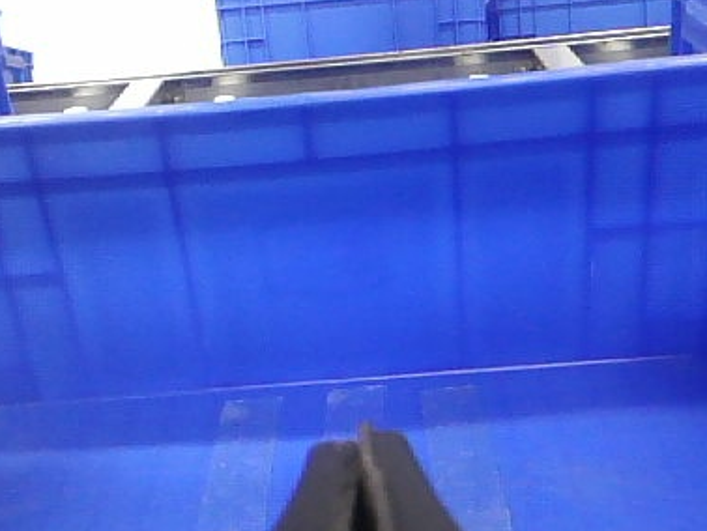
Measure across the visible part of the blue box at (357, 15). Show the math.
Real size ≈ 42.4 cm
Opposite edges: (221, 28), (485, 3)
Size in pixels = √((485 - 221)² + (28 - 3)²) = 265 px
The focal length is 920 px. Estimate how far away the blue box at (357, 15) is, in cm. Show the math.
Distance = focal length · real size / size in pixels = 920 · 42.4 / 265 = 147.2 cm
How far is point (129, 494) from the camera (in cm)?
43.4
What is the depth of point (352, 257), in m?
0.466
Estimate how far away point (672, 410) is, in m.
0.453
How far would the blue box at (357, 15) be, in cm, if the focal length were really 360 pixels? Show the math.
Distance = focal length · real size / size in pixels = 360 · 42.4 / 265 = 57.6 cm
